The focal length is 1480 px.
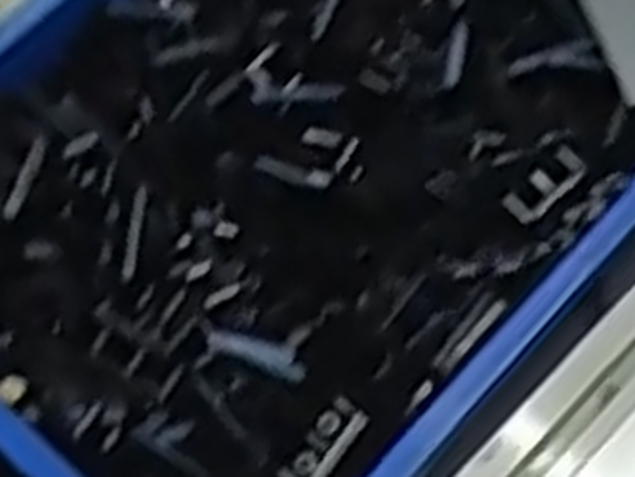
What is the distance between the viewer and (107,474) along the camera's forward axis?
62.0 cm

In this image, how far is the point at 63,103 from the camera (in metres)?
0.674

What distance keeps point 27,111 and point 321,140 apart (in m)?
0.132

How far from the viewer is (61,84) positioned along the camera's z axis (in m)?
0.677

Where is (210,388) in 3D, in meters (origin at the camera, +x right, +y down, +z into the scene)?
(-0.046, 0.064, 0.643)

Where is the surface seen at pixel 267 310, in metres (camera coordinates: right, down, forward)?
(-0.021, 0.031, 0.649)

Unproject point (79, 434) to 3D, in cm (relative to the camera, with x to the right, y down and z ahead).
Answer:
(-9.8, 8.0, 62.1)

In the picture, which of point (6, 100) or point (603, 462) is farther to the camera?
point (6, 100)

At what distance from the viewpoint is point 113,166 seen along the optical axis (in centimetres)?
66.8

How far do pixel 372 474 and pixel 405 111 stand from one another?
0.635 ft

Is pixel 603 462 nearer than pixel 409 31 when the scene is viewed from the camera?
Yes

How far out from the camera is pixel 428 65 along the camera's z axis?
0.697 meters

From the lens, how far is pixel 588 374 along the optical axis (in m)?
0.497

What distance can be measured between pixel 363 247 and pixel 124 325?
109 millimetres

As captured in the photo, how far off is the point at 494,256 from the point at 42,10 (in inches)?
9.49

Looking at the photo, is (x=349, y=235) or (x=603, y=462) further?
(x=349, y=235)

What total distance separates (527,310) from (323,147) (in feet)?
0.472

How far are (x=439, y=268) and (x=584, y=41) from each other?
0.443 feet

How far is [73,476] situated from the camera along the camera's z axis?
613mm

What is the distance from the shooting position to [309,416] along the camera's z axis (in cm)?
60.7

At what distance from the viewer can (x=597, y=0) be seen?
2.225 feet
